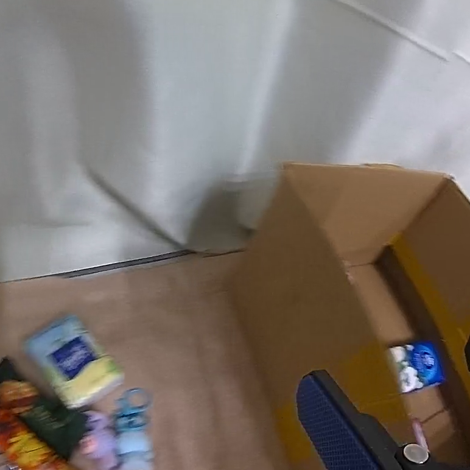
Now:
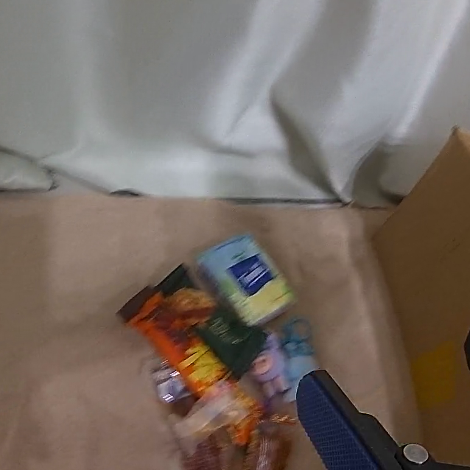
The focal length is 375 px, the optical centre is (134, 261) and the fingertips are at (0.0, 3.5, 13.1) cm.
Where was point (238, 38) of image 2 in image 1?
[26, 120]
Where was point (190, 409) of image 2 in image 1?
out of view
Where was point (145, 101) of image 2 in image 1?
out of view
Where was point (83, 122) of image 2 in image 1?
out of view
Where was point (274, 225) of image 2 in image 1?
[113, 293]
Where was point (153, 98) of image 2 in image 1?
out of view
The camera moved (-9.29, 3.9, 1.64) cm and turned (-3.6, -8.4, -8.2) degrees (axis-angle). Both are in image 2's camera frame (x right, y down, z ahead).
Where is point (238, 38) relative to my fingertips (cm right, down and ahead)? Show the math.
Same point in image 1: (26, 120)
Lens distortion: too large to triangulate
Estimated depth ≈ 23.5 cm
Right of the camera ≈ 7.7 cm
Down from the camera ≈ -16.5 cm
From the fingertips = (right, down, depth) − fingertips = (7.7, -16.5, 23.5) − (0.0, 3.5, 13.1) = (7.7, -20.0, 10.4) cm
Between the fingers? no
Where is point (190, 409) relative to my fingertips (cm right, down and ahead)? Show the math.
Same point in image 1: out of view, so can't triangulate
Estimated depth ≈ 21.2 cm
Right of the camera ≈ 3.4 cm
Down from the camera ≈ 8.9 cm
From the fingertips = (right, down, depth) − fingertips = (3.4, 8.9, 21.2) − (0.0, 3.5, 13.1) = (3.4, 5.4, 8.1) cm
Between the fingers? no
